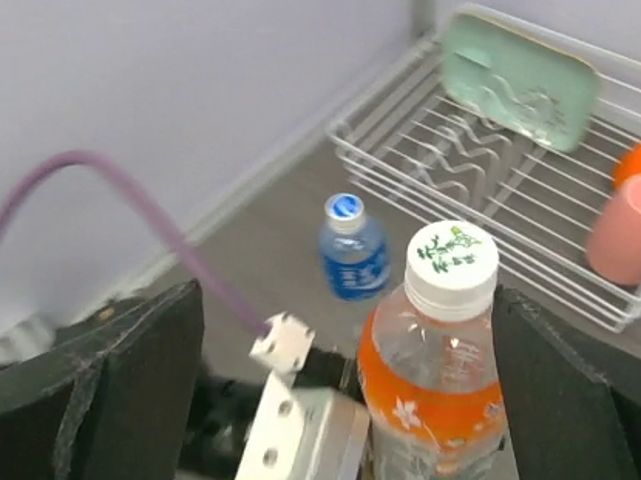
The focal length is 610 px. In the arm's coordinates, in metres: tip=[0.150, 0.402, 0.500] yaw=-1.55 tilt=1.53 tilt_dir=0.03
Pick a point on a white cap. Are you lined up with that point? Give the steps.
White cap: at (453, 258)
Where the gripper would land if it went straight down: (389, 471)
Error right in the image ≈ 0.030 m
Error up in the image ≈ 0.031 m
Image right, in the arm's axes = (cos(yaw), sin(yaw)) = (cos(-1.55), sin(-1.55)) = (0.021, -1.000)
Image up, in the arm's axes = (-sin(yaw), cos(yaw)) = (1.000, 0.021)
Move = error right × image right + error up × image up = 0.030 × (0.021, -1.000) + 0.031 × (1.000, 0.021) = (0.032, -0.029) m
Target = tip + move = (0.150, 0.402) + (0.032, -0.029) = (0.182, 0.373) m
Length of the move = √(0.032² + (-0.029)²) = 0.043 m
Lined up (within 0.02 m)? 0.043 ≥ 0.02, so no
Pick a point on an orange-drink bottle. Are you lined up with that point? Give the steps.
Orange-drink bottle: at (433, 394)
Where the gripper would land if it went straight down: (389, 471)
Error right in the image ≈ 0.021 m
Error up in the image ≈ 0.009 m
Image right, in the arm's axes = (cos(yaw), sin(yaw)) = (cos(-1.55), sin(-1.55)) = (0.021, -1.000)
Image up, in the arm's axes = (-sin(yaw), cos(yaw)) = (1.000, 0.021)
Move = error right × image right + error up × image up = 0.021 × (0.021, -1.000) + 0.009 × (1.000, 0.021) = (0.009, -0.021) m
Target = tip + move = (0.150, 0.402) + (0.009, -0.021) = (0.159, 0.381) m
Length of the move = √(0.009² + (-0.021)²) = 0.023 m
Lined up (within 0.02 m)? 0.023 ≥ 0.02, so no
